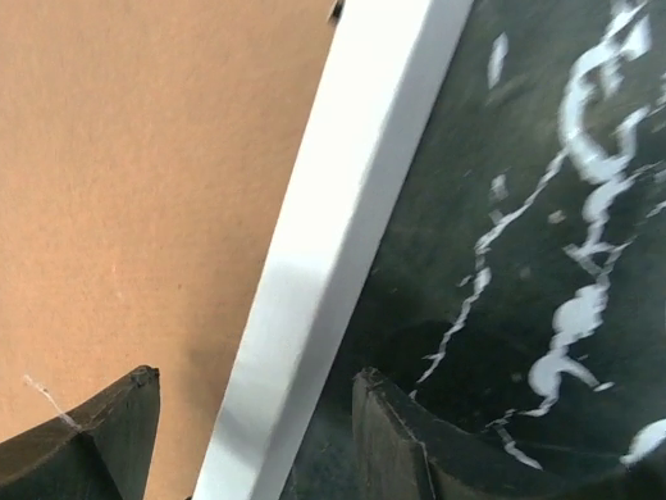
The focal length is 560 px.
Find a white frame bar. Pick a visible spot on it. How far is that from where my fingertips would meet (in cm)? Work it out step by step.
Where the fingertips would meet: at (252, 379), depth ≈ 14.9 cm
White frame bar: at (395, 41), depth ≈ 11.7 cm
Ahead = object depth - fingertip depth = 11.7 - 14.9 = -3.2 cm
Right of the fingertips ≈ 3.2 cm
Down from the fingertips ≈ -7.5 cm
Straight-line distance = √(ahead² + right² + down²) = √((-3.2)² + 3.2² + (-7.5)²) = 8.8 cm
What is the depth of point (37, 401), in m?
0.220
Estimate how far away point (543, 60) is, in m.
0.121
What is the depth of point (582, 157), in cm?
12.1
